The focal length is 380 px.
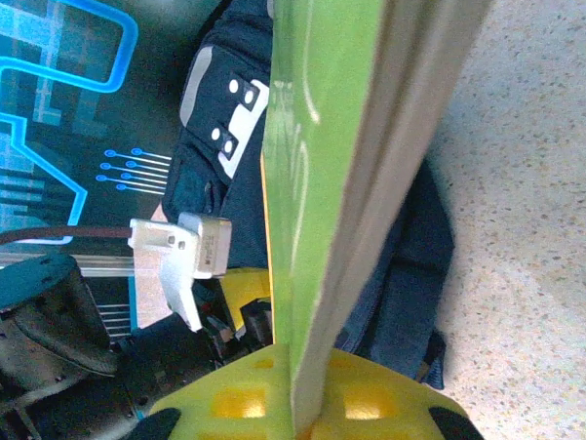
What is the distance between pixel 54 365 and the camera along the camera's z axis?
0.646 feet

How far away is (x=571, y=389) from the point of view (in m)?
0.20

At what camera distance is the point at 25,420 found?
19.9 cm

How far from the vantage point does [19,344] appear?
187 mm

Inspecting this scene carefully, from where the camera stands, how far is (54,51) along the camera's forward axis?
476 mm

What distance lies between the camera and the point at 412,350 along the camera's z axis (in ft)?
0.78

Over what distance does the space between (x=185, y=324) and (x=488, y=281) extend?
20.2 centimetres

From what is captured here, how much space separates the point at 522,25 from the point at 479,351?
21.0cm

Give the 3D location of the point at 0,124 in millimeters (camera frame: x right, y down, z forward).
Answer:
(-422, -138, 552)

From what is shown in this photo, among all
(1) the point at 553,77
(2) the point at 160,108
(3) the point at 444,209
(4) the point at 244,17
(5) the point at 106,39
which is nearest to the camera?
(1) the point at 553,77

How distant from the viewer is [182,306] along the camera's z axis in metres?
0.26

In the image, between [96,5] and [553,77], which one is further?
[96,5]

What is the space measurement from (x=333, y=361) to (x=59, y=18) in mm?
531

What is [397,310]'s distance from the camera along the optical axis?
242 mm

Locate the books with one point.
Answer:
(321, 160)

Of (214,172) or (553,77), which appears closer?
(553,77)

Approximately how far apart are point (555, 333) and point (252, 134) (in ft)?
1.00

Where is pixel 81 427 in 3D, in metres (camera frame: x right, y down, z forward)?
(-0.116, 0.114, 0.208)
